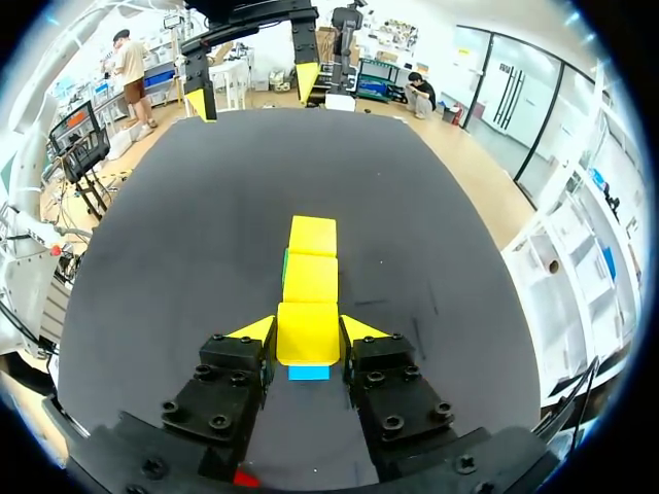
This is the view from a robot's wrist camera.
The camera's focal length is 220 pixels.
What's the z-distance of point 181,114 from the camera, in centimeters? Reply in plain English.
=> Point 181,114 appears at a camera distance of 246.2 cm.
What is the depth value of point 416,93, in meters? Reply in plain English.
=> The z-distance from the camera to point 416,93 is 2.622 m.
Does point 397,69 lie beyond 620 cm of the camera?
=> no
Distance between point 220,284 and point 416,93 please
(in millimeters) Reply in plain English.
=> The actual distance between point 220,284 and point 416,93 is close to 3809 mm.
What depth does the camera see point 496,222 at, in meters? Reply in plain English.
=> Seen from the camera, point 496,222 lies at a depth of 1.493 m.
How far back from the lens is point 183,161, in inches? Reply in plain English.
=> Along the camera's viewing axis, point 183,161 is 13.4 in out.
